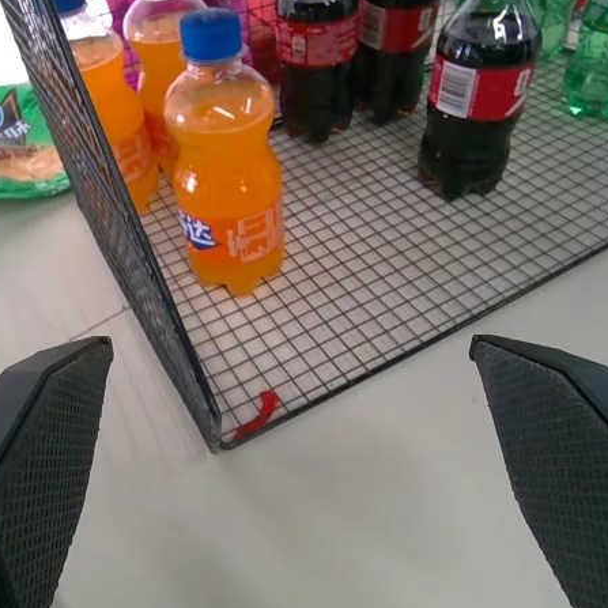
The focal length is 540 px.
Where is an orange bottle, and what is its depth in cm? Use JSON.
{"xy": [221, 101], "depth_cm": 25.6}
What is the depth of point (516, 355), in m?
0.09
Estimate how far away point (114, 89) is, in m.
0.34
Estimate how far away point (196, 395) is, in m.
0.23
